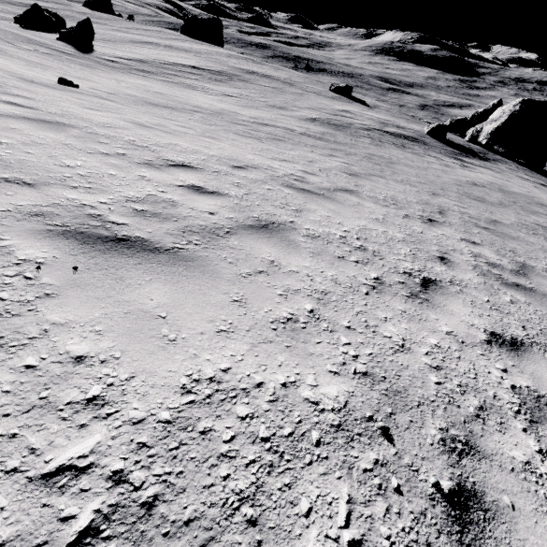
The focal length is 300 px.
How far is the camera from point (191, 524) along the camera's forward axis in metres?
1.06

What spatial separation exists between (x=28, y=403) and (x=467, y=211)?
11.3 m

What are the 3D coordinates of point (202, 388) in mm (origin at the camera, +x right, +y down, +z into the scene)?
(-370, 603, 1560)

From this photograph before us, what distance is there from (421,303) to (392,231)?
2396 mm

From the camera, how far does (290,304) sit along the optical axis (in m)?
2.54

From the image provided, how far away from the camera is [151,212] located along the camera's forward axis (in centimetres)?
319

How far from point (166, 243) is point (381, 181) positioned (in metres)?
8.76

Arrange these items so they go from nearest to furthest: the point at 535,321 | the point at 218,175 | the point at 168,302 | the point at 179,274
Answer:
the point at 168,302 < the point at 179,274 < the point at 535,321 < the point at 218,175

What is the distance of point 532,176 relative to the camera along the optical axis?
25635mm

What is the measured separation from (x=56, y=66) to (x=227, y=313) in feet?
61.4

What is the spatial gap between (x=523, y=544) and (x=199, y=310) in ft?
6.95

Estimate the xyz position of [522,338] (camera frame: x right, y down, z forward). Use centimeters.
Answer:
(286, 75, 337)

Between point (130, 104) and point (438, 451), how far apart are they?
489 inches

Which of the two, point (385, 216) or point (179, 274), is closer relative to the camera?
point (179, 274)

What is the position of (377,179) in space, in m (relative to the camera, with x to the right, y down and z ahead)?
(3.43, -3.07, 9.86)

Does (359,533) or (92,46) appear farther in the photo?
(92,46)

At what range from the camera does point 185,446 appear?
1286 mm

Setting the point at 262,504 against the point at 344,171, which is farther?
the point at 344,171

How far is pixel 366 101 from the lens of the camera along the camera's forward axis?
39.0 m

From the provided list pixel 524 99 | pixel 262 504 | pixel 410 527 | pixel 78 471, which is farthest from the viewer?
pixel 524 99

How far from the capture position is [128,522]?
3.33 ft

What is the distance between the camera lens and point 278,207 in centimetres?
461

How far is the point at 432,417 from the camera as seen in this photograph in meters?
1.92
